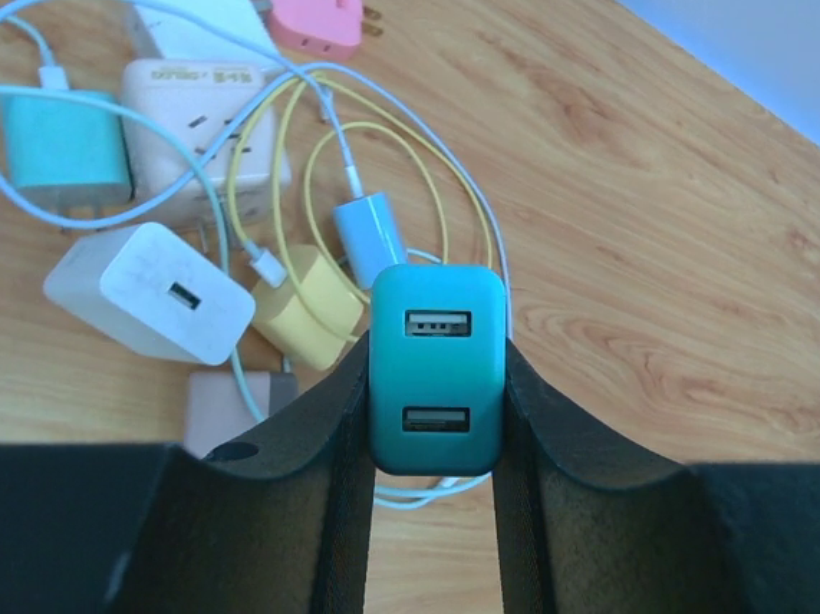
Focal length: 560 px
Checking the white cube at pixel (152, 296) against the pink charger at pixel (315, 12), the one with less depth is the white cube.
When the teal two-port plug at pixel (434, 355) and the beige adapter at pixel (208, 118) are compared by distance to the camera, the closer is the teal two-port plug.
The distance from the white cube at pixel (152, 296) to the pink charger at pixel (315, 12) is 0.20 metres.
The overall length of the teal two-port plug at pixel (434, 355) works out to 0.04 metres.
